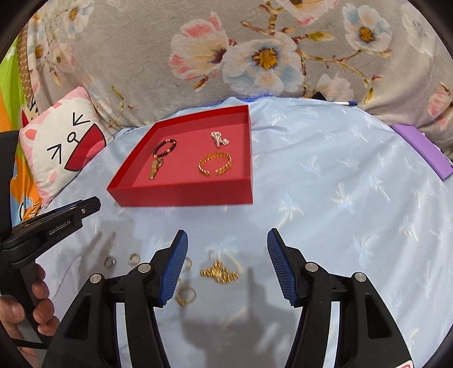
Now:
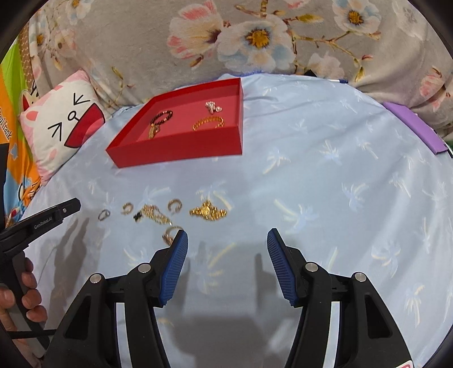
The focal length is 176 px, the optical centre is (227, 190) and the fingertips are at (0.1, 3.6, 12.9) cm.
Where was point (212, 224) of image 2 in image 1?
[224, 287]
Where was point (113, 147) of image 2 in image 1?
[114, 188]
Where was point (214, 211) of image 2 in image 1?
[226, 274]
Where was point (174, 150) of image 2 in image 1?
[180, 197]
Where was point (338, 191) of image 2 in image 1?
[349, 246]
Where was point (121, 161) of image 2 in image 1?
[123, 201]
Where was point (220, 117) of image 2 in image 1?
[228, 154]
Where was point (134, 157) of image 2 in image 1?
[137, 199]
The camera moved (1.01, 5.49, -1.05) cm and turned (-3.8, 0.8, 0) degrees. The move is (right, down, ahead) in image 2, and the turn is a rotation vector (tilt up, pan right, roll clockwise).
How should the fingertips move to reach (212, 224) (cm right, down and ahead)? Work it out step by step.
Match in image 1: (224, 287)
Lens distortion: too large to triangulate
Estimated depth ~ 18.0 cm
Right of the camera = (x - centre x) * depth / focal length = (212 - 227) * 18.0 / 176 = -1.5 cm
Down from the camera = (y - centre y) * depth / focal length = (224 - 190) * 18.0 / 176 = 3.5 cm
From the fingertips = (right, down, depth) - fingertips = (-1.5, 3.5, 18.0) - (0.1, 3.6, 12.9) = (-1.6, -0.1, 5.1) cm
Between the fingers? no
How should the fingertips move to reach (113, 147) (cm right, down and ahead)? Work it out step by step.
Match in image 1: (114, 188)
Lens distortion: too large to triangulate
Estimated depth ~ 25.1 cm
Right of the camera ~ -19.8 cm
Down from the camera ~ -7.4 cm
From the fingertips = (right, down, depth) - fingertips = (-19.8, -7.4, 25.1) - (0.1, 3.6, 12.9) = (-19.9, -11.0, 12.2) cm
Between the fingers? no
